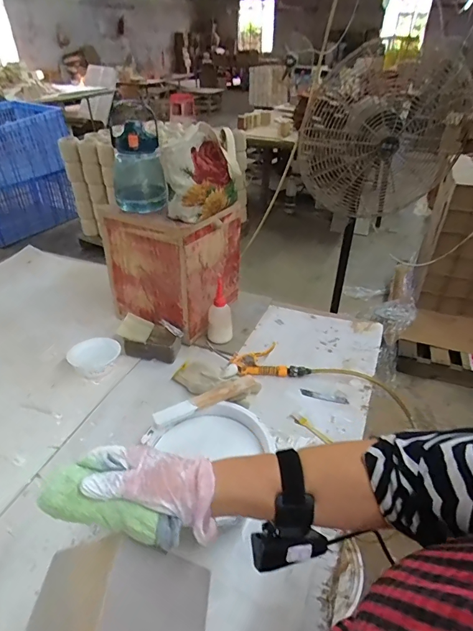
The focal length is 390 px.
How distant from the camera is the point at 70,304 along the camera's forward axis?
1099mm

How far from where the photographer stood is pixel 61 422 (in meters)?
0.78

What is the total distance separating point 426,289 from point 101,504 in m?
2.02

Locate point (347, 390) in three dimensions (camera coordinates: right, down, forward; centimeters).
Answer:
(24.3, 16.4, 85.9)

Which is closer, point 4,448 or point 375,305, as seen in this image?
point 4,448

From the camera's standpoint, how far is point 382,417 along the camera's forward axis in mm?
1665

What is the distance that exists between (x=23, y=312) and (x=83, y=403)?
440mm

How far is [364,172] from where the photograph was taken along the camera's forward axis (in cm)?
134.8

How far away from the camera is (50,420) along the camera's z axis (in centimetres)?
78.0

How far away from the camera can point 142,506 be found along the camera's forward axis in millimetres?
344

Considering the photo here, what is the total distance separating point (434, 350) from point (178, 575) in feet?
5.76

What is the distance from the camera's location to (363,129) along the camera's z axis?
1.18 meters

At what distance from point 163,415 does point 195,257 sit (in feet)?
1.24

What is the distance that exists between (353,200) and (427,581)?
1485mm

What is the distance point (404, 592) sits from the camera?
25.7 cm

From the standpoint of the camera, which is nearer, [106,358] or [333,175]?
[106,358]

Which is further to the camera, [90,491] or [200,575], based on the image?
[200,575]

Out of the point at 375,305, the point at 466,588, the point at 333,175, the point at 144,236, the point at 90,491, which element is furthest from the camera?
the point at 375,305

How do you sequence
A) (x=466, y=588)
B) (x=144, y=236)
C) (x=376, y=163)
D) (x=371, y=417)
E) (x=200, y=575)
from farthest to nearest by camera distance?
(x=371, y=417) > (x=376, y=163) > (x=144, y=236) > (x=200, y=575) > (x=466, y=588)

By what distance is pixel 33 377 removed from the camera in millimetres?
869

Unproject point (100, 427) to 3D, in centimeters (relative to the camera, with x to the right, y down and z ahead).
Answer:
(-27.2, 22.3, 78.5)

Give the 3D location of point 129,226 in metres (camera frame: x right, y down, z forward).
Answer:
(-0.247, -0.204, 0.902)

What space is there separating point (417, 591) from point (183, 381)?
668 millimetres
